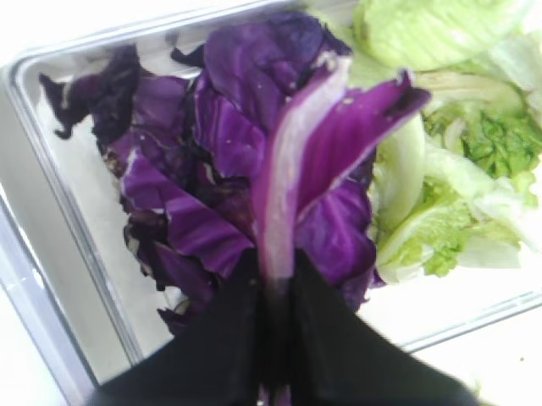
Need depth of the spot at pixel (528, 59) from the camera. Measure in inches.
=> Approximately 6.2 in.
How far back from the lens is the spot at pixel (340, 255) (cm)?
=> Approximately 15.9 cm.
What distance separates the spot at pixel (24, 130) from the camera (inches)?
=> Approximately 6.0 in.
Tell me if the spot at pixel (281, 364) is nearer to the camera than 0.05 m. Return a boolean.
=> False
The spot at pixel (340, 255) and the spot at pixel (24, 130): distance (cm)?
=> Approximately 12.6 cm.
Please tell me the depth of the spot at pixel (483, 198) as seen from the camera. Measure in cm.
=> Approximately 17.2 cm.
